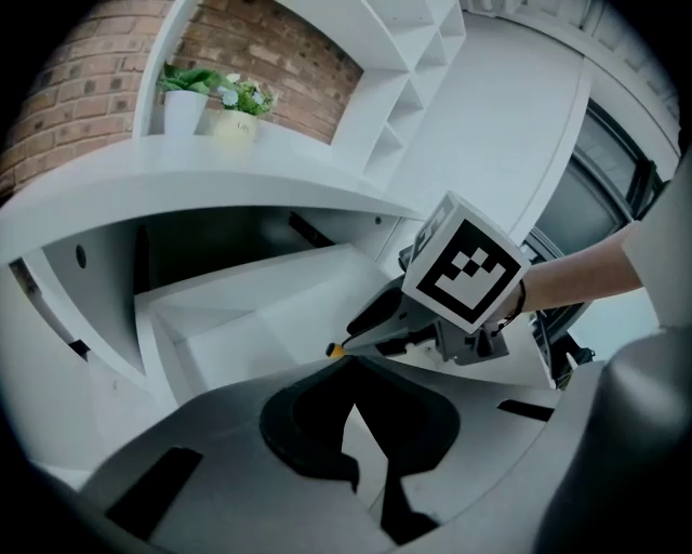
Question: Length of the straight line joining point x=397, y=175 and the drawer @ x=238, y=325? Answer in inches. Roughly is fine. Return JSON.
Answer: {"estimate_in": 40}

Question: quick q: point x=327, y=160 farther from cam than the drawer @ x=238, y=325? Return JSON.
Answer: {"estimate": true}

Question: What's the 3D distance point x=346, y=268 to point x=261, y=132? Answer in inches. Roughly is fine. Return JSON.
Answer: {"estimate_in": 22}

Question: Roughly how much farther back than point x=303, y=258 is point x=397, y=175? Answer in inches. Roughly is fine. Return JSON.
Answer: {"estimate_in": 24}

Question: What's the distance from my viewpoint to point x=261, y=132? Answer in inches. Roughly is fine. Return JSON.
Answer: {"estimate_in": 16}

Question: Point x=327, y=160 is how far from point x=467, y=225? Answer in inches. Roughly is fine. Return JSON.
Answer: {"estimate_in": 32}

